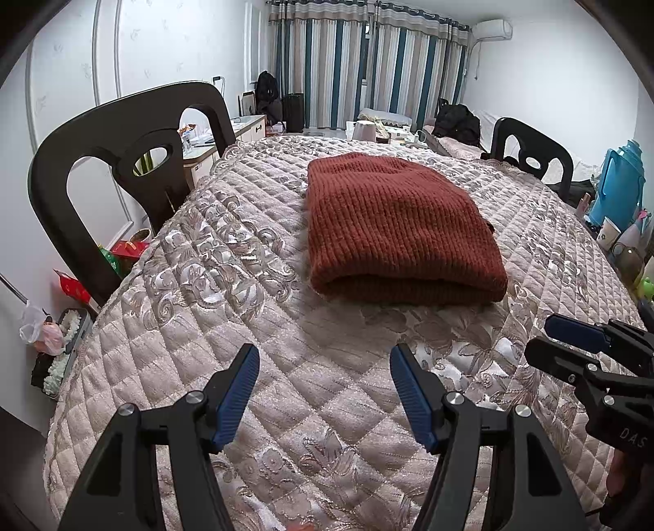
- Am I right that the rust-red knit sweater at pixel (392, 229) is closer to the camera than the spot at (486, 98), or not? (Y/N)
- Y
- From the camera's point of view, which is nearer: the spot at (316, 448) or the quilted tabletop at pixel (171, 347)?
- the spot at (316, 448)
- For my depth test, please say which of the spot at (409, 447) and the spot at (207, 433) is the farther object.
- the spot at (409, 447)
